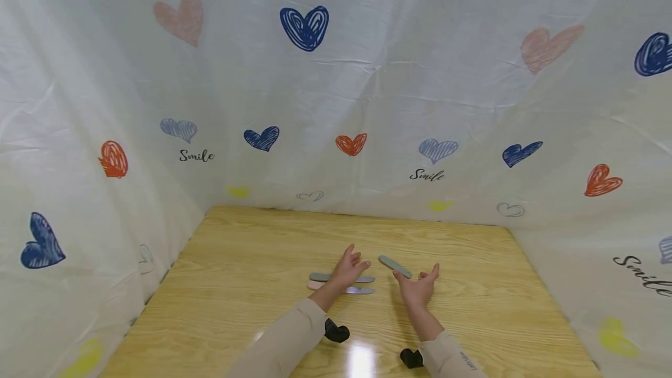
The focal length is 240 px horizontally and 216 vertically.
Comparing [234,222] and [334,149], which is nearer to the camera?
[334,149]

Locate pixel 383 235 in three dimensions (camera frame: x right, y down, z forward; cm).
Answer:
(14.2, 16.5, 77.3)

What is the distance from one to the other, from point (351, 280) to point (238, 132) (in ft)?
1.53

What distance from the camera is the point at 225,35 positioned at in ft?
1.41

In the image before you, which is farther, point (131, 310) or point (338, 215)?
point (338, 215)

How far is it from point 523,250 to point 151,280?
1.05 metres

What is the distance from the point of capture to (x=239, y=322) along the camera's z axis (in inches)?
21.35

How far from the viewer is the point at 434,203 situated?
74.7cm

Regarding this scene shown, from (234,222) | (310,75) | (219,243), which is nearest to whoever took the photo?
(310,75)

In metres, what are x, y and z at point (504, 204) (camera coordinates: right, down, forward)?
(0.530, 0.053, 0.778)

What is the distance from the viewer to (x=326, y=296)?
50.4 cm

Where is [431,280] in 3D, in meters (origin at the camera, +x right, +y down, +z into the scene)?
(0.221, 0.241, 0.582)

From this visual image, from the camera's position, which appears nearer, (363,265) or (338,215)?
(363,265)

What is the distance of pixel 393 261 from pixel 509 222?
45.8 cm

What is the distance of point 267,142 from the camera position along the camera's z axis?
0.58m

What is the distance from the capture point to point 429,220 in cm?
84.9

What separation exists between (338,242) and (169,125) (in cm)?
54.6

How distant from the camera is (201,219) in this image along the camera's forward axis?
30.45 inches

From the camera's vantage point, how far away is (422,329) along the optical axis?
48.3cm

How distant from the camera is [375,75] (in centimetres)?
42.7

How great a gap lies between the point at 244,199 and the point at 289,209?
0.496ft

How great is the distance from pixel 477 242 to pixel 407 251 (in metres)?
0.25

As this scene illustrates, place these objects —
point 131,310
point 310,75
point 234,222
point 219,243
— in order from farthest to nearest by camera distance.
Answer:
point 234,222, point 219,243, point 131,310, point 310,75
